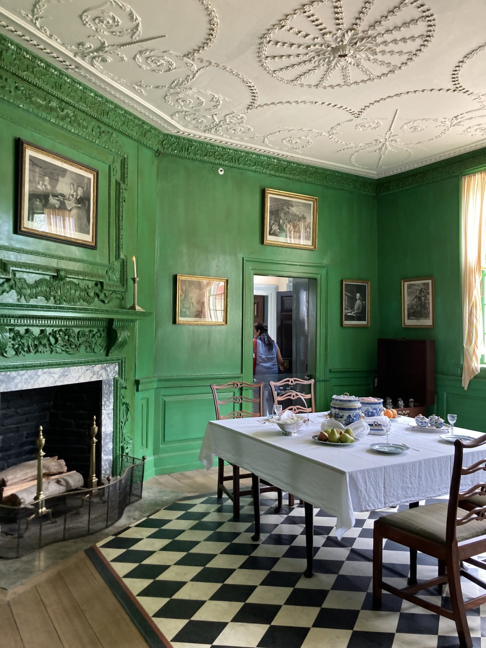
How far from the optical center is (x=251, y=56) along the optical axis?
3736 millimetres

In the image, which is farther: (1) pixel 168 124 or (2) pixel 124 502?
(1) pixel 168 124

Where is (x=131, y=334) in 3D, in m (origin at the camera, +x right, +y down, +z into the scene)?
(-1.07, 0.10, 4.86)

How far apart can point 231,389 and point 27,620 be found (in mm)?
3342

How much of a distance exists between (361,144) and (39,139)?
3.39 m

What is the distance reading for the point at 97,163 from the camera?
4.46m

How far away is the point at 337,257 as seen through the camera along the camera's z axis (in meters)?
6.55

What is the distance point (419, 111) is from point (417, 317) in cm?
254

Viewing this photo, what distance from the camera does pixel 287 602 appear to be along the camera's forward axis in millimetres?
2793

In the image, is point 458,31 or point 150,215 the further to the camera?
point 150,215

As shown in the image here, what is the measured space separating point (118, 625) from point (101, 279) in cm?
275

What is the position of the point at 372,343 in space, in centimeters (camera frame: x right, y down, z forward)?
(172, 26, 680)

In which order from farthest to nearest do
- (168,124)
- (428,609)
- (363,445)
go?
(168,124) → (363,445) → (428,609)

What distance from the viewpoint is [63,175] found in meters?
4.07

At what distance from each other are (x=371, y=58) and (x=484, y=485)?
3.03 metres

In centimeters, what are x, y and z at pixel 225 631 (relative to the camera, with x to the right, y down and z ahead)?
(-9, 152, 251)

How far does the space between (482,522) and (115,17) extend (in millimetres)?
3708

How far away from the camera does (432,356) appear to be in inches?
236

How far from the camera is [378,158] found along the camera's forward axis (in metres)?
6.03

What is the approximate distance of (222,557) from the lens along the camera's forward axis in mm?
3340

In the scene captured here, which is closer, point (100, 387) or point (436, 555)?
point (436, 555)

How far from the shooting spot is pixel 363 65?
3838 millimetres

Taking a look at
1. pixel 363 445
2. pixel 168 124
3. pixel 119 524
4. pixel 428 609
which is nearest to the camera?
pixel 428 609
